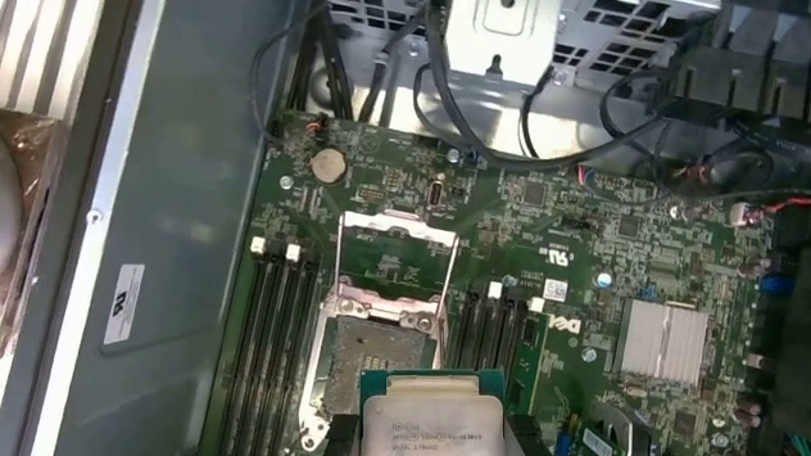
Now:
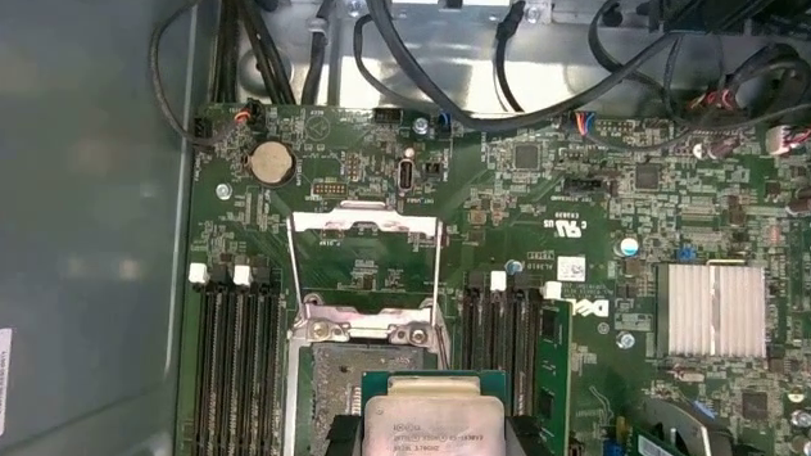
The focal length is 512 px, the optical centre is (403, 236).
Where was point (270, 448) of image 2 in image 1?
[291, 394]
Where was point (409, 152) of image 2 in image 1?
[441, 175]
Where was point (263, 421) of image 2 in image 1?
[289, 372]
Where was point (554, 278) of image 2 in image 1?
[540, 295]
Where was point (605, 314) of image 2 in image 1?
[576, 331]
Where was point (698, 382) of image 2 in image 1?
[642, 397]
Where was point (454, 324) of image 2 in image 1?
[454, 319]
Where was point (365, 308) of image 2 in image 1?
[385, 295]
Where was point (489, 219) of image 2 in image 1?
[496, 239]
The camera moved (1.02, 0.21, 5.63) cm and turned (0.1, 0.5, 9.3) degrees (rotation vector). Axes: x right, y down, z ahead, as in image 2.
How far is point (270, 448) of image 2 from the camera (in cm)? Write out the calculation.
In image 1: (291, 394)
Lens distortion: small
With the camera's turn undone = (291, 394) rotated by (-0.1, -0.5, -9.3) degrees = (313, 412)
Disparity in x = 313 - 270 = 43 px
Pixels from centre = 313 - 403 = -90 px
Depth = (focal length * move right - pixels from centre * move ahead) / disparity = (512 * 1.02 - (-90) * 5.63) / 43 = (522.24 - (-506.7)) / 43 = 1028.94 / 43 = 23.9 cm
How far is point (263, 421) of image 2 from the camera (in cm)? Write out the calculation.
In image 1: (289, 372)
Lens distortion: small
With the camera's turn undone = (289, 372) rotated by (-0.1, -0.5, -9.3) degrees = (308, 390)
Disparity in x = 308 - 263 = 45 px
Pixels from centre = 308 - 403 = -95 px
Depth = (focal length * move right - pixels from centre * move ahead) / disparity = (512 * 1.02 - (-95) * 5.63) / 45 = (522.24 - (-534.85)) / 45 = 1057.09 / 45 = 23.5 cm
